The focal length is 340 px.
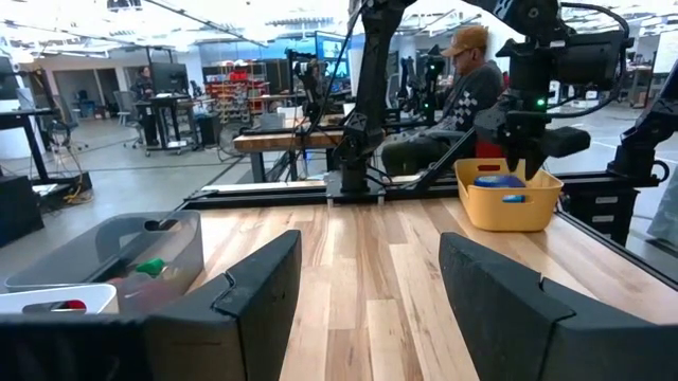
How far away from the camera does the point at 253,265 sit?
0.080 meters

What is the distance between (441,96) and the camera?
1.894m

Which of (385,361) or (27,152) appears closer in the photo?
(385,361)

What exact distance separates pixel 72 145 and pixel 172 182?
194.1 centimetres

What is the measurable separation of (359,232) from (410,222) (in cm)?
9.9

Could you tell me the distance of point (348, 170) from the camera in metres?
0.739

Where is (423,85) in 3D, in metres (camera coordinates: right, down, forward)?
(0.436, -0.579, 1.826)

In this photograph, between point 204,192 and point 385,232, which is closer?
point 385,232

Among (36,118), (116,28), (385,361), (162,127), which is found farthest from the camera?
(162,127)

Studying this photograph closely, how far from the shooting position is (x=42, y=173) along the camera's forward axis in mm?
3611

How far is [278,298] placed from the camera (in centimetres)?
8.1

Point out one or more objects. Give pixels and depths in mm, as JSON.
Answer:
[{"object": "person", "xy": [473, 73], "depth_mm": 1639}]

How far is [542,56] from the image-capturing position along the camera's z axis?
0.477 metres

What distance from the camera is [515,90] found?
511 mm

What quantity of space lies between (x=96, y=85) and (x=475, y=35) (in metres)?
5.374

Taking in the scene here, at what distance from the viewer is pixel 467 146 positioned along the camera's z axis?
73.1cm

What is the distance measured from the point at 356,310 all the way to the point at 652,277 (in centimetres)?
37.0

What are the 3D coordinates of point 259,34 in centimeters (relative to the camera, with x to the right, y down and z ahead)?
(-110.2, -213.1, 456.4)
